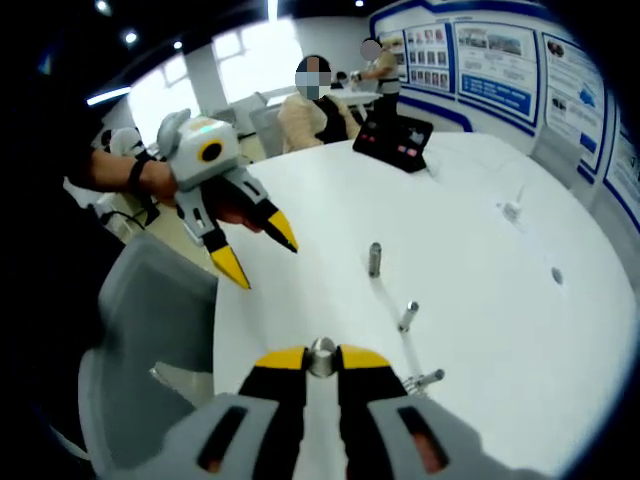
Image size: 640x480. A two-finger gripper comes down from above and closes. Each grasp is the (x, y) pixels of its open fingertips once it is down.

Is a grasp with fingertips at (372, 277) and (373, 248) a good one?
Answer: Yes

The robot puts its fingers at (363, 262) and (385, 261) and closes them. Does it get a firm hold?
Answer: Yes

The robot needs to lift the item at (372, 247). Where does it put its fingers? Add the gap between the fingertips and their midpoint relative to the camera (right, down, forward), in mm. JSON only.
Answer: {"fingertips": [[356, 264], [392, 260]], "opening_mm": 49, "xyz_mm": [67, 19, 269]}

